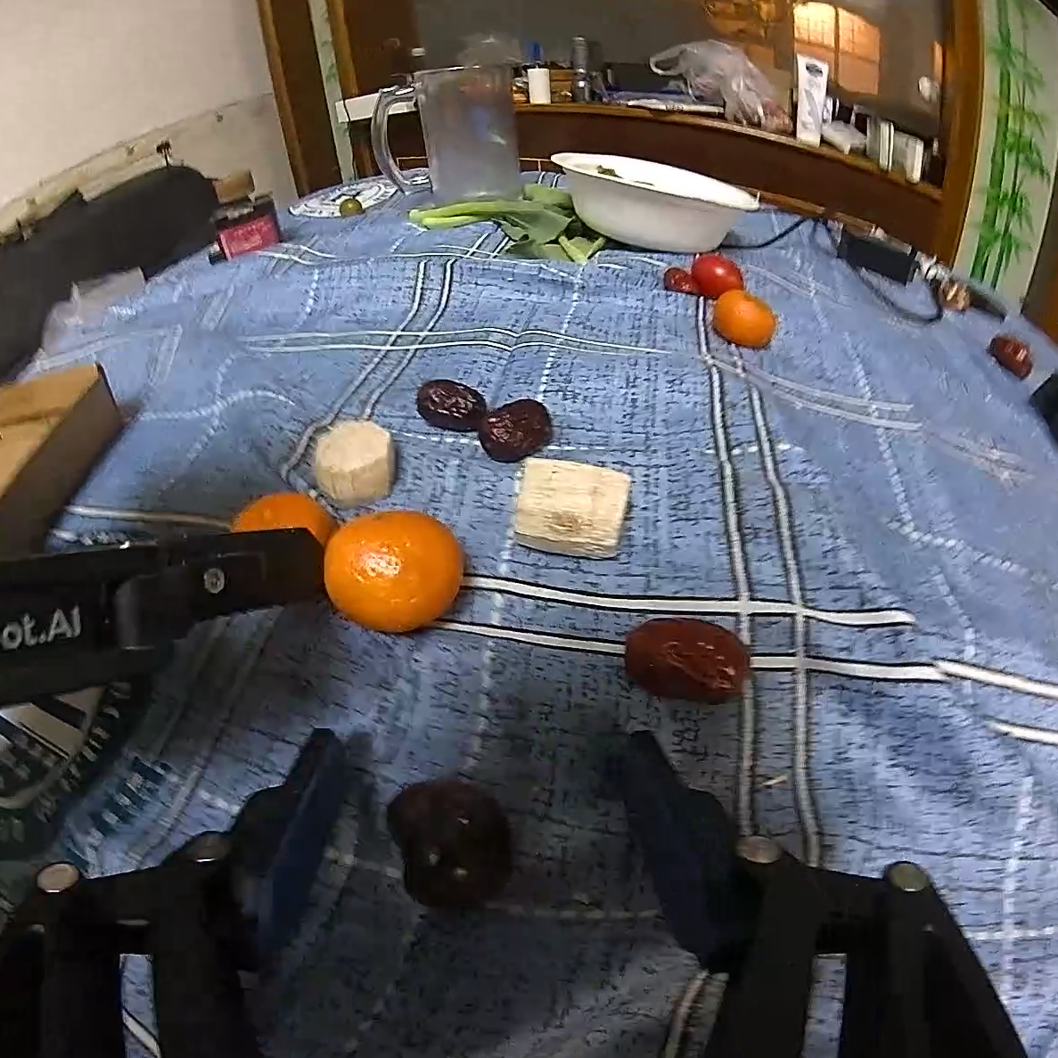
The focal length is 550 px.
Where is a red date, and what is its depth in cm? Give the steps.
Position in the image: (685, 661)
Edge pixels: (680, 700), (692, 619)
Size in the image = √((692 - 680)² + (700 - 619)²) = 82 px
True size ≈ 1.9 cm
Depth = focal length · true size / size in the image = 550 · 1.9 / 82 = 12.7 cm
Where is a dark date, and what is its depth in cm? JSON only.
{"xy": [453, 845], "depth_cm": 9.8}
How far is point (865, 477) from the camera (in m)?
0.17
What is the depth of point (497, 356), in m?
0.23
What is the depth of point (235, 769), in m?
0.13
